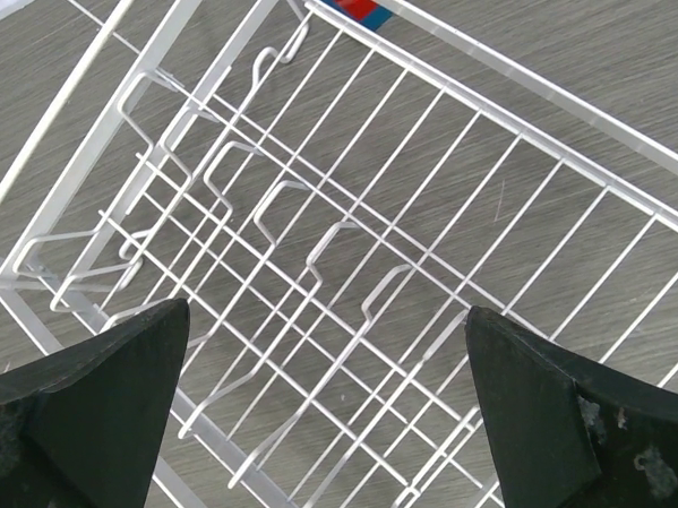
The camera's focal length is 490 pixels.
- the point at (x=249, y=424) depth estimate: 0.348 m.
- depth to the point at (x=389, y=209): 0.332 m.
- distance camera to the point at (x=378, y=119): 0.340 m.
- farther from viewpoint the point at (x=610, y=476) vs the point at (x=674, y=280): The point at (x=674, y=280).
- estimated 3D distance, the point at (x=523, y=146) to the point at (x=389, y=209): 0.094 m.
